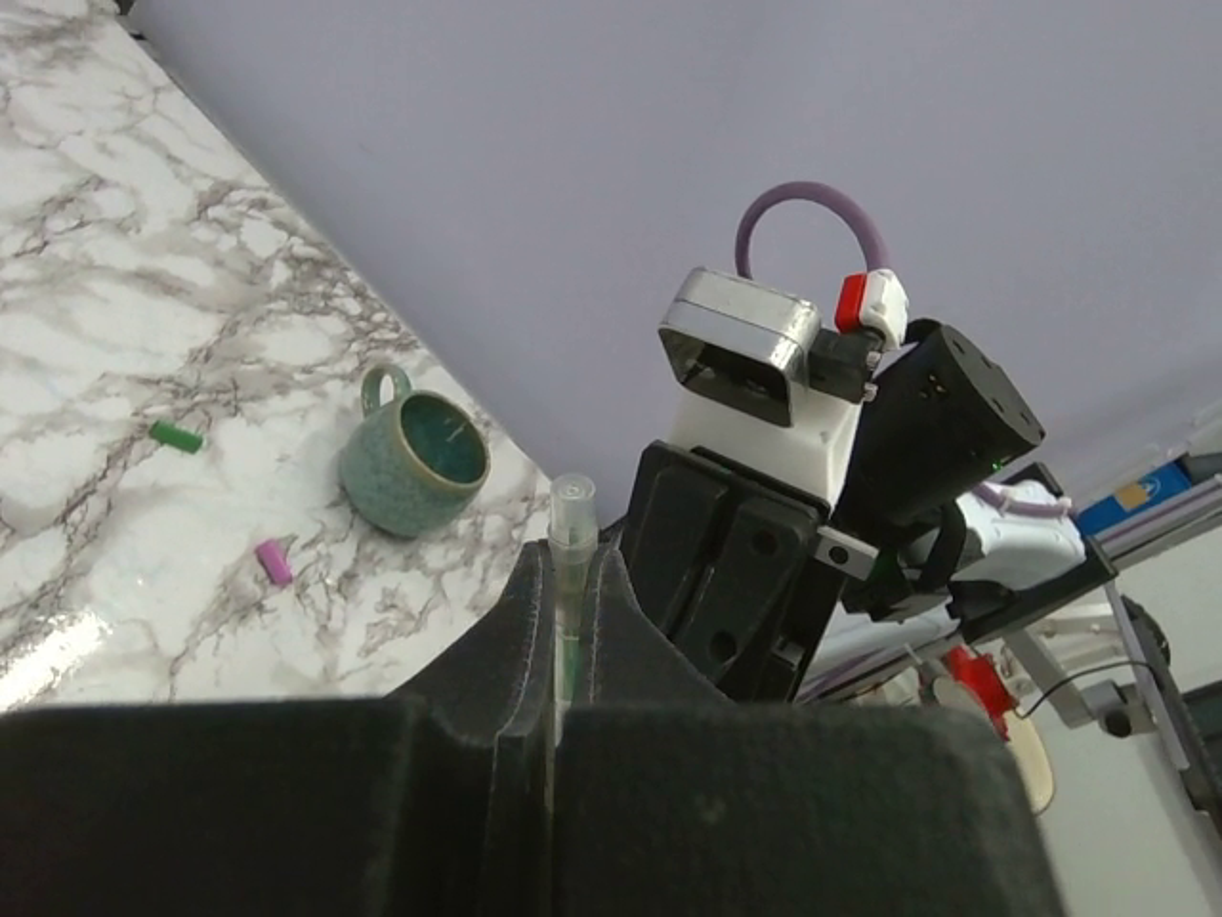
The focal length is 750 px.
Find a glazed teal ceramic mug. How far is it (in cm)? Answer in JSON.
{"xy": [413, 463], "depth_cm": 55.3}
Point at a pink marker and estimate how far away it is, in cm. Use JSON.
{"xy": [270, 553], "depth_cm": 51.3}
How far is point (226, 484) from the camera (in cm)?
52.5
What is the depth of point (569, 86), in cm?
70.3
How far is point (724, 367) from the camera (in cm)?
22.2
